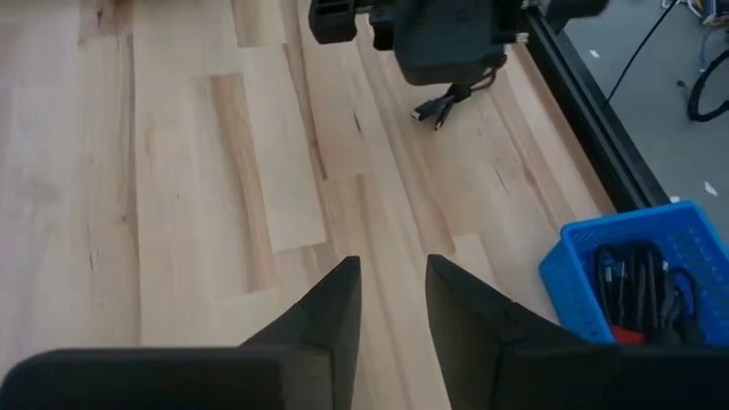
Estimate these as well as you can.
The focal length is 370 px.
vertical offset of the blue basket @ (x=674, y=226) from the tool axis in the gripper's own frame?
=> down 52 millimetres
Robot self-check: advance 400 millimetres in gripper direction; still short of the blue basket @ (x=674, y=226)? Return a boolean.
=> false
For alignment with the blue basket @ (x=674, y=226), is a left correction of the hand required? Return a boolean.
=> false
